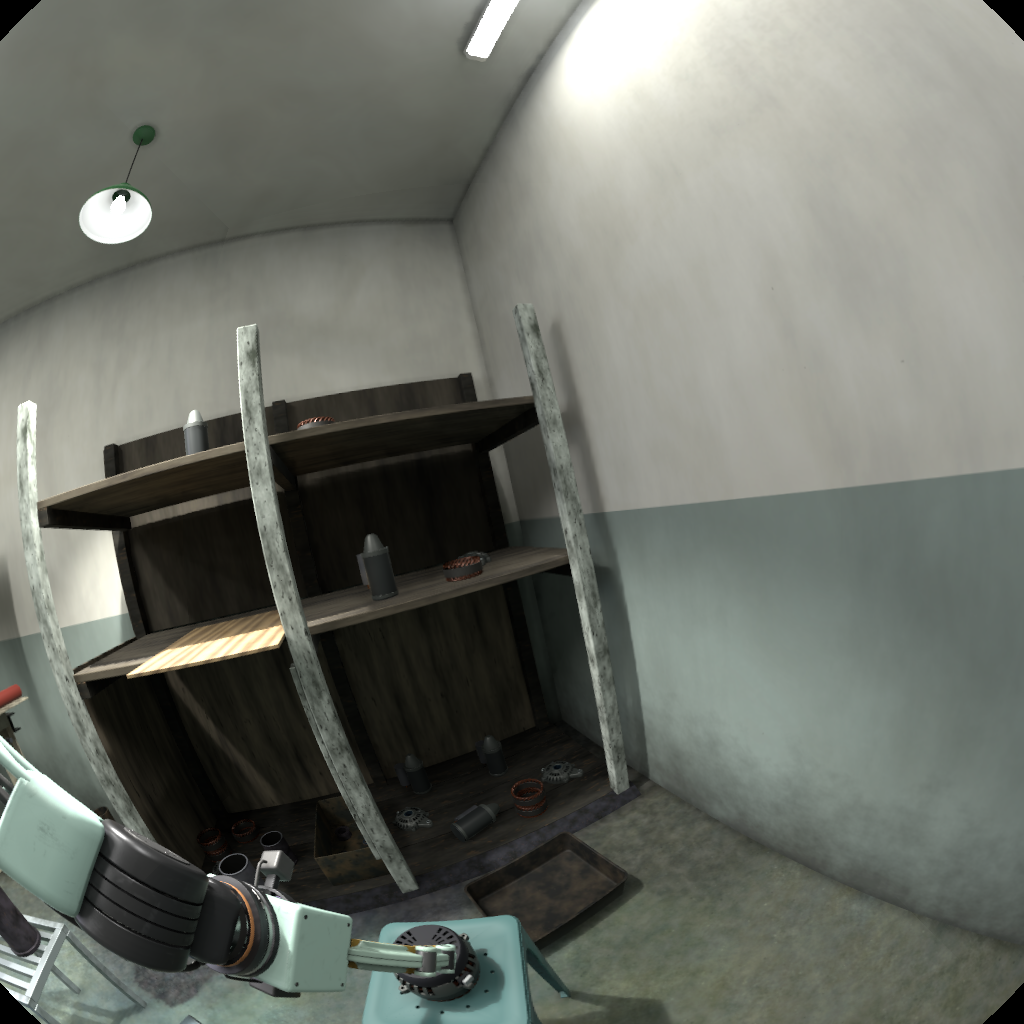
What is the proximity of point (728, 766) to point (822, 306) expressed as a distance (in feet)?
3.87

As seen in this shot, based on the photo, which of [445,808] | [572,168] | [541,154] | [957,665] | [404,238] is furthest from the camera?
[404,238]

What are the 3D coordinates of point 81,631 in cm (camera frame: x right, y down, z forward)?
(-188.2, 52.2, 108.1)

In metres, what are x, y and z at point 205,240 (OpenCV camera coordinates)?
(-1.471, -1.303, 1.328)

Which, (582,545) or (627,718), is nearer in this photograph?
(582,545)

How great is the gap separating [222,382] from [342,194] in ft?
3.33

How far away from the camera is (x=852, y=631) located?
603mm

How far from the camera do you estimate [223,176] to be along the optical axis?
3.334 ft

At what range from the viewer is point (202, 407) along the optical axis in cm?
138.8

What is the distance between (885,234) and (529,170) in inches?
49.38

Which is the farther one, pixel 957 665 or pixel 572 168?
pixel 572 168

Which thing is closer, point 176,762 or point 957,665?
point 957,665

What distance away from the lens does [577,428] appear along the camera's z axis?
134.8cm

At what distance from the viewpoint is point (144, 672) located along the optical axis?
0.64 meters

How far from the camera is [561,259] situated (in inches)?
46.61

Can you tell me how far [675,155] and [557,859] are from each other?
1989mm

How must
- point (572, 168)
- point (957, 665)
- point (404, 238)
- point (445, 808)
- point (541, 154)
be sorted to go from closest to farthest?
1. point (957, 665)
2. point (572, 168)
3. point (541, 154)
4. point (445, 808)
5. point (404, 238)

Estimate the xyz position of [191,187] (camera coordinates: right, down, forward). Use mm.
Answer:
(-1311, -1327, 979)

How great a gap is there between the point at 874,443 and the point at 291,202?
2.23 meters

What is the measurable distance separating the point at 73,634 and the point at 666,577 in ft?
7.84

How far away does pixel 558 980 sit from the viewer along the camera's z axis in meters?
0.48

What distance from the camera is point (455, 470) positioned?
1.80 m

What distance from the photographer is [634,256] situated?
0.91m
